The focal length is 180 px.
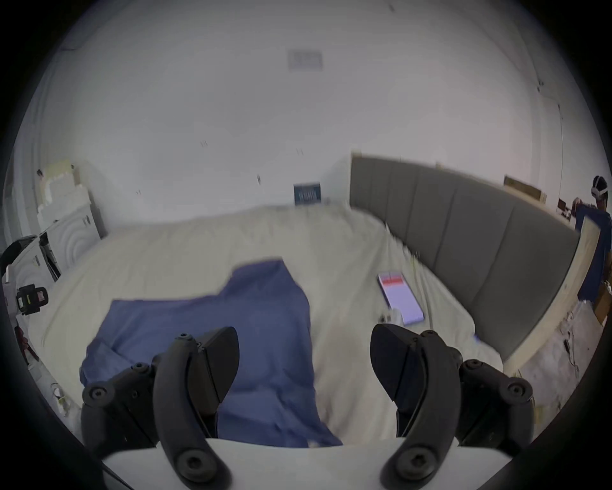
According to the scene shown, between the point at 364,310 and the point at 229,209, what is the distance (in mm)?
1074

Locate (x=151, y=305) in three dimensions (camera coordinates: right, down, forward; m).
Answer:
(-0.456, 0.175, 0.387)

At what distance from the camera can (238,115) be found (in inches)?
34.34

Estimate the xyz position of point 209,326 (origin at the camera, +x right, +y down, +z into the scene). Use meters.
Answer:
(-0.227, 0.189, 0.359)

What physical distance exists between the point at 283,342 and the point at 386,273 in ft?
1.137

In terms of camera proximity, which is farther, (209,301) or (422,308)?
(209,301)

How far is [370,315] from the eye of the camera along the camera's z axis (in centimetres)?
38.3

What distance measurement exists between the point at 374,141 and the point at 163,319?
1.434 metres

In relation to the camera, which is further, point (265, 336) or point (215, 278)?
point (215, 278)

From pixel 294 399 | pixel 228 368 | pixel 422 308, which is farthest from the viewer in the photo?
pixel 422 308

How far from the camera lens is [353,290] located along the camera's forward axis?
17.62 inches

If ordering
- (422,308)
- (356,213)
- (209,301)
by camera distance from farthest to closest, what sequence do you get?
(356,213)
(209,301)
(422,308)

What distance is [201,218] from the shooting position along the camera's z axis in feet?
3.500

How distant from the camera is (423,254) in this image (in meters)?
0.475

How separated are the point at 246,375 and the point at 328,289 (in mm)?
283

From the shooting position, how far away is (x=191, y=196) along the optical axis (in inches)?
41.51

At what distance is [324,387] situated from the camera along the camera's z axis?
0.827 ft

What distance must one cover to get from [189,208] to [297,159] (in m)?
0.820

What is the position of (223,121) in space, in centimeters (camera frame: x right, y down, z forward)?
(-50.9, -76.7, 87.2)

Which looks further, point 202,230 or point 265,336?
point 202,230

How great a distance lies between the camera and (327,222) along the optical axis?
81.8cm

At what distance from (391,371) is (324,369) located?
0.283m

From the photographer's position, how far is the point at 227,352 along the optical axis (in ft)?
0.228
